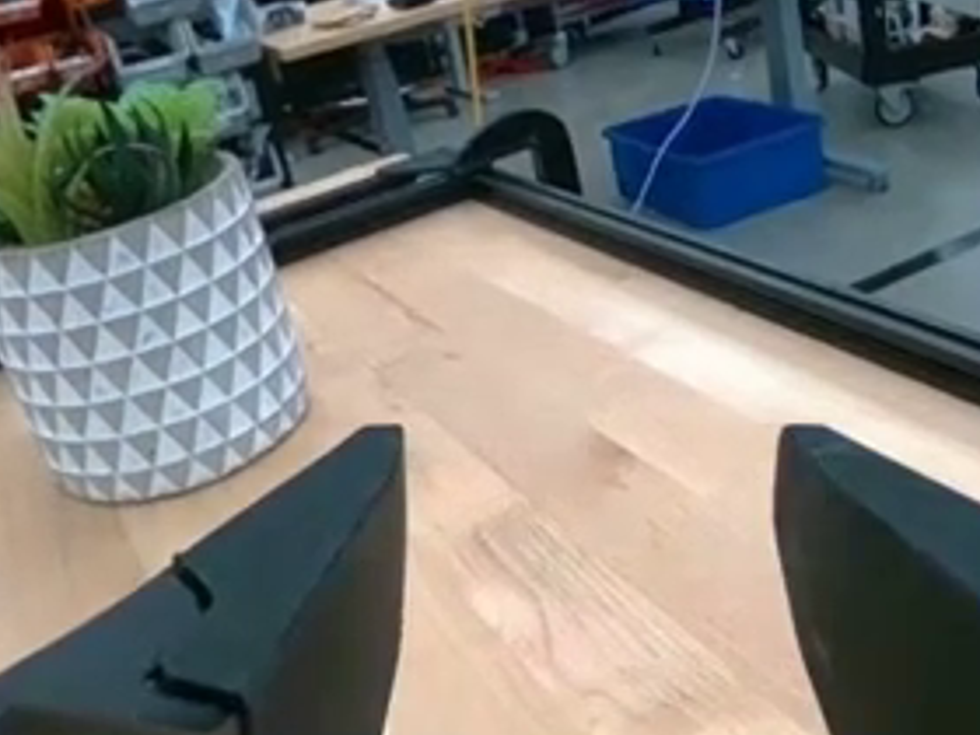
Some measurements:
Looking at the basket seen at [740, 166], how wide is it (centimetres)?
about 51.6 centimetres
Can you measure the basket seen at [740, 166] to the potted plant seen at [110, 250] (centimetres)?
about 247.5 centimetres
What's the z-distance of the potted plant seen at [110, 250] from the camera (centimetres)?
about 45.5 centimetres
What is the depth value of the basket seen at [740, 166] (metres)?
about 2.786 metres
